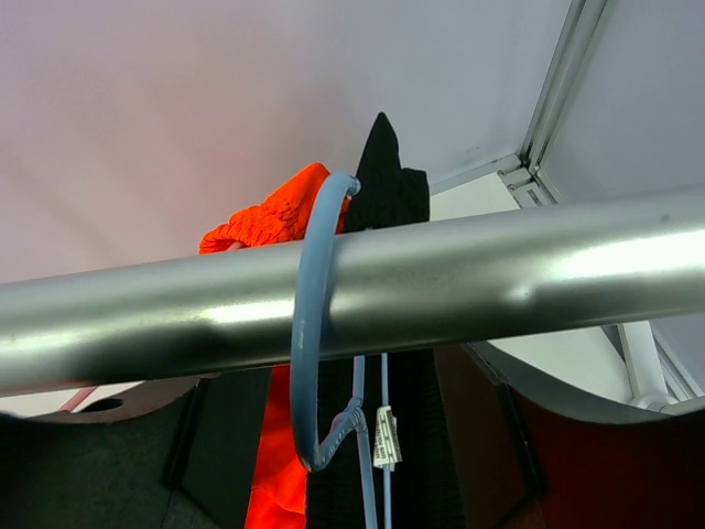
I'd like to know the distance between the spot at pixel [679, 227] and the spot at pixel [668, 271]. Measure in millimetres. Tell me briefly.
Around 9 millimeters, point to point.
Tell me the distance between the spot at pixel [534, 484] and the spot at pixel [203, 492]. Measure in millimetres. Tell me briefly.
About 60 millimeters, straight-line.
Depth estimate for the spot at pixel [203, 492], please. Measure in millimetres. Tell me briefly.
The camera is 82 millimeters from the spot at pixel [203, 492].
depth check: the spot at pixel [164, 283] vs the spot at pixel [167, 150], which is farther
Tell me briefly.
The spot at pixel [167, 150] is further away.
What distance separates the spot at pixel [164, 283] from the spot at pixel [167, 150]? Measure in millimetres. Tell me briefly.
Estimated: 398 millimeters.
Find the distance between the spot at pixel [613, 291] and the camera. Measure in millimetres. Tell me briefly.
Close to 78 millimeters.
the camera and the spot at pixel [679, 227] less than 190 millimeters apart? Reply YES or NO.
YES
